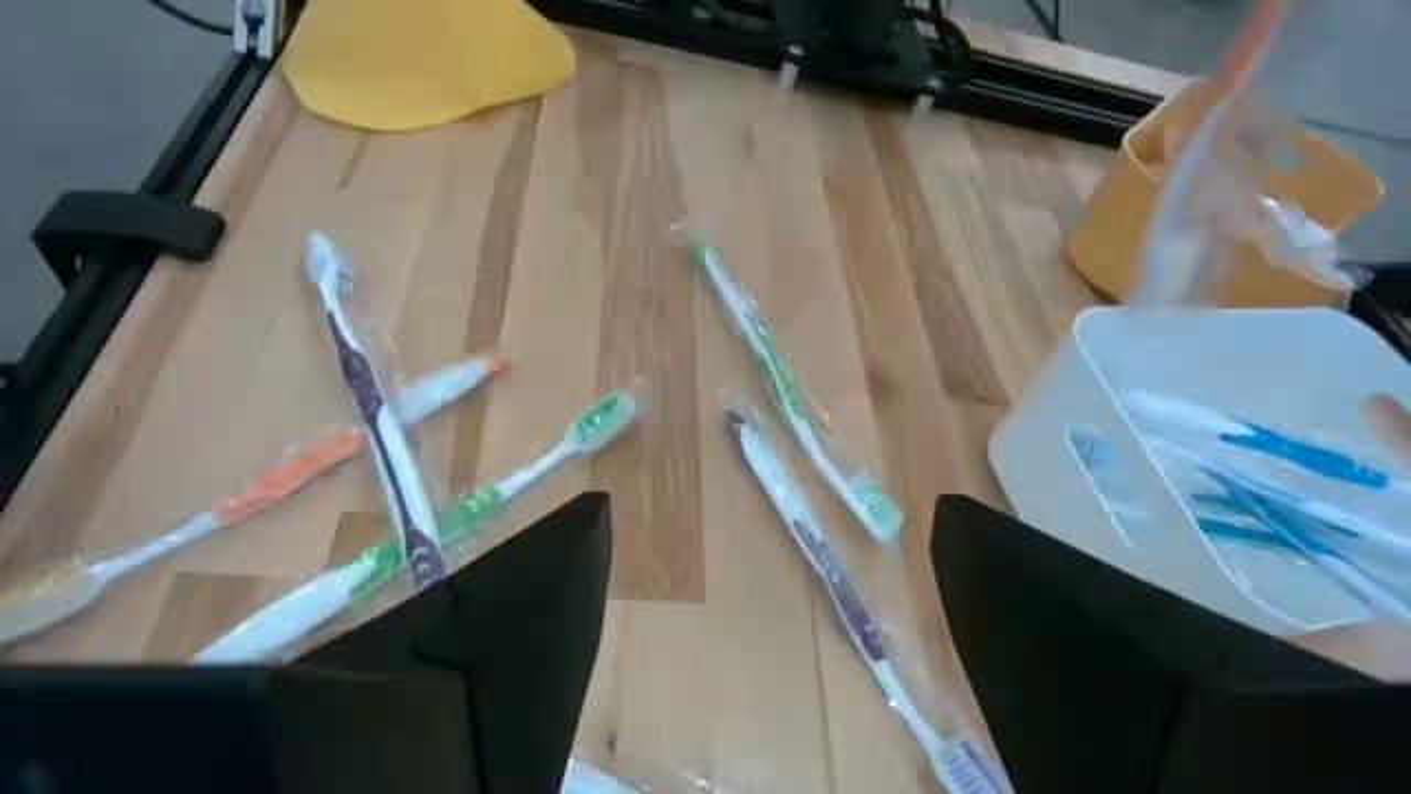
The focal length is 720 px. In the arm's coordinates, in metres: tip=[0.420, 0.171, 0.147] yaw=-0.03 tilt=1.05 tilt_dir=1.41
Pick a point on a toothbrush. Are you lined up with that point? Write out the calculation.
Toothbrush: at (60, 592)
Spot straight below the gripper: (625, 759)
Gap right in the image ≈ -0.175 m
Gap up in the image ≈ 0.035 m
Image right, in the arm's axes = (cos(yaw), sin(yaw)) = (cos(-0.03), sin(-0.03)) = (1.000, -0.030)
Image up, in the arm's axes = (-sin(yaw), cos(yaw)) = (0.030, 1.000)
Move = gap right × image right + gap up × image up = -0.175 × (1.000, -0.030) + 0.035 × (0.030, 1.000) = (-0.174, 0.040) m
Target = tip + move = (0.420, 0.171) + (-0.174, 0.040) = (0.246, 0.211) m
Length of the move = √((-0.174)² + 0.040²) = 0.179 m
Lined up (within 0.02 m)? 0.179 ≥ 0.02, so no
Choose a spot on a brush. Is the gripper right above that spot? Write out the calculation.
Brush: at (849, 481)
Spot straight below the gripper: (625, 759)
Gap right in the image ≈ 0.088 m
Gap up in the image ≈ 0.113 m
Image right, in the arm's axes = (cos(yaw), sin(yaw)) = (cos(-0.03), sin(-0.03)) = (1.000, -0.030)
Image up, in the arm's axes = (-sin(yaw), cos(yaw)) = (0.030, 1.000)
Move = gap right × image right + gap up × image up = 0.088 × (1.000, -0.030) + 0.113 × (0.030, 1.000) = (0.091, 0.110) m
Target = tip + move = (0.420, 0.171) + (0.091, 0.110) = (0.511, 0.281) m
Length of the move = √(0.091² + 0.110²) = 0.143 m
Lined up (within 0.02 m)? 0.143 ≥ 0.02, so no
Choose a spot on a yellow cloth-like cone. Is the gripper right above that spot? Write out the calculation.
Yellow cloth-like cone: at (400, 65)
Spot straight below the gripper: (625, 759)
Gap right in the image ≈ -0.150 m
Gap up in the image ≈ 0.324 m
Image right, in the arm's axes = (cos(yaw), sin(yaw)) = (cos(-0.03), sin(-0.03)) = (1.000, -0.030)
Image up, in the arm's axes = (-sin(yaw), cos(yaw)) = (0.030, 1.000)
Move = gap right × image right + gap up × image up = -0.150 × (1.000, -0.030) + 0.324 × (0.030, 1.000) = (-0.140, 0.329) m
Target = tip + move = (0.420, 0.171) + (-0.140, 0.329) = (0.280, 0.500) m
Length of the move = √((-0.140)² + 0.329²) = 0.358 m
Lined up (within 0.02 m)? 0.358 ≥ 0.02, so no
